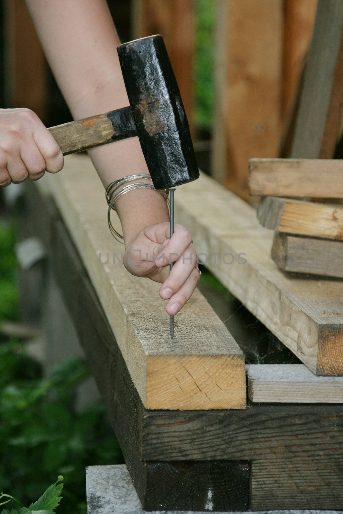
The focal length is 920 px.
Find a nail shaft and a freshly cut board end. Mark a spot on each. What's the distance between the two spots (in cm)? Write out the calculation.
Nail shaft: at (171, 233), depth: about 94.5 cm
Freshly cut board end: at (196, 382), depth: about 90.5 cm
Difference in the image plane: about 14.9 cm
Depth difference = 94.5 - 90.5 = 4.0 cm
Total distance = sqrt(difference in the image plane^2 + depth difference^2) = sqrt(14.9^2 + 4.0^2) = 15.4 cm
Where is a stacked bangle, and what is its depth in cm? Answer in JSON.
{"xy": [124, 189], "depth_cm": 107.5}
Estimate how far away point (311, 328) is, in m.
0.947
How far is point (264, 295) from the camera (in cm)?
108.6
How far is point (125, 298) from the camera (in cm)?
106.0
